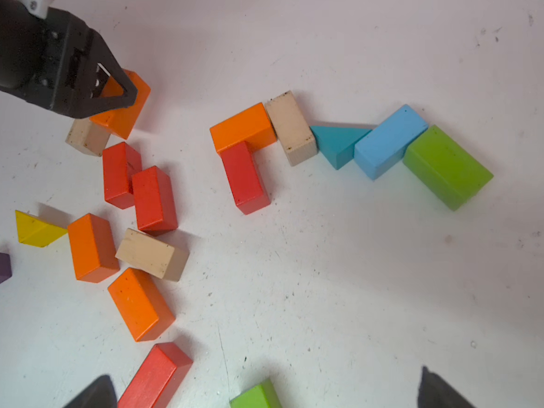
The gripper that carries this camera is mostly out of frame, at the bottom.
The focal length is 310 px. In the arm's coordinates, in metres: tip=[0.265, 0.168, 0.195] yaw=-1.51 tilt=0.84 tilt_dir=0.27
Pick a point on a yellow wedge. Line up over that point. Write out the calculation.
Yellow wedge: at (36, 229)
Spot straight below the gripper: (322, 356)
Offset right in the picture ≈ -0.298 m
Offset up in the picture ≈ 0.113 m
Picture right, in the arm's axes = (cos(yaw), sin(yaw)) = (cos(-1.51), sin(-1.51)) = (0.061, -0.998)
Picture up, in the arm's axes = (-sin(yaw), cos(yaw)) = (0.998, 0.061)
Move = offset right × picture right + offset up × picture up = -0.298 × (0.061, -0.998) + 0.113 × (0.998, 0.061) = (0.095, 0.304) m
Goal = tip + move = (0.265, 0.168) + (0.095, 0.304) = (0.360, 0.472) m
Length of the move = √(0.095² + 0.304²) = 0.318 m
Lined up to begin with (within 0.02 m)? 0.318 ≥ 0.02, so no
